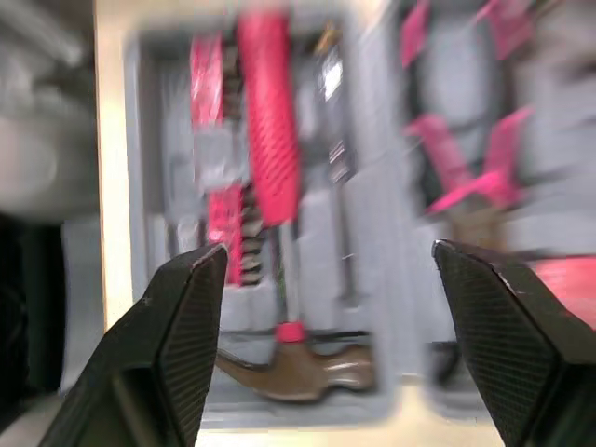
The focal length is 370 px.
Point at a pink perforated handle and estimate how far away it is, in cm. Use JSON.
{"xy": [264, 39], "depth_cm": 18.1}
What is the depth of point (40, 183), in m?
0.287
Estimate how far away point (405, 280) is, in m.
0.164
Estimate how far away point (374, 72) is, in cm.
17.4
